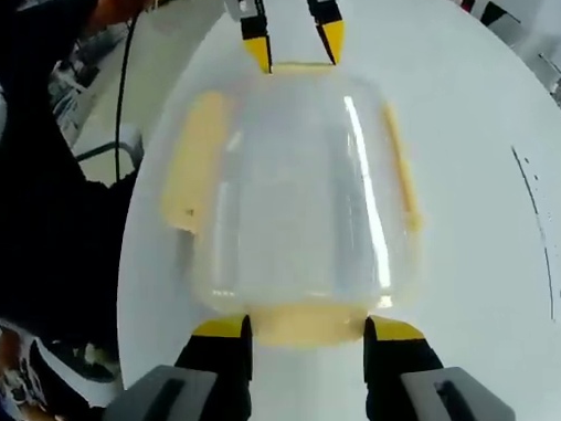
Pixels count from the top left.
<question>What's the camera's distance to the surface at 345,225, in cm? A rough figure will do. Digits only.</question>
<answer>19</answer>
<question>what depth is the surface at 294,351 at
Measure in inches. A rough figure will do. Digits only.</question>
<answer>7</answer>
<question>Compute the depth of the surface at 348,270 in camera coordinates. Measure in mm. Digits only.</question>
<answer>176</answer>
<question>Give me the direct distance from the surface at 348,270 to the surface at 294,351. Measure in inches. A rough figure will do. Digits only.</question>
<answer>3</answer>
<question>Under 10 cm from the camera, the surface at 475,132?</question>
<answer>no</answer>
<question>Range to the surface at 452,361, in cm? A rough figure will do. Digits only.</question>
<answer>14</answer>
